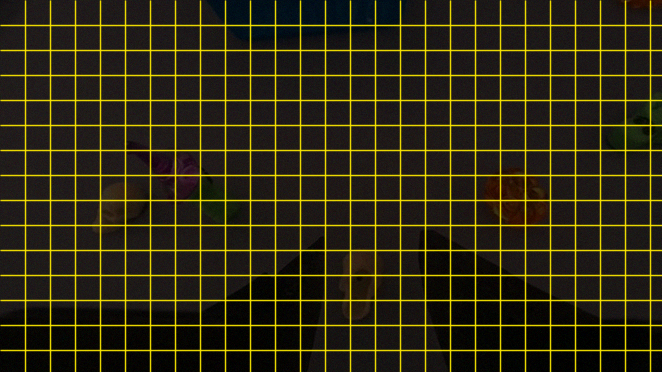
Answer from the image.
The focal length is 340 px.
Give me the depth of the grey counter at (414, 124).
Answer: ~5.9 inches
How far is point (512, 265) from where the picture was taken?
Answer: ~4.8 inches
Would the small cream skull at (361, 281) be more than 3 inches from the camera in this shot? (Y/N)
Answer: Y
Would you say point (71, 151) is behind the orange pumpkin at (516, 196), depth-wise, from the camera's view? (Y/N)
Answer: Y
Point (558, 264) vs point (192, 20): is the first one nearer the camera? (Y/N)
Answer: Y
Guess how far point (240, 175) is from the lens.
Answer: ~5.9 inches
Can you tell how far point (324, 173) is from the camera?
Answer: ~5.8 inches
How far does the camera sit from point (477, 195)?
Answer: ~5.3 inches
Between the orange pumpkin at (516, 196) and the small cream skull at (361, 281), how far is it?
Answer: ~2.6 inches
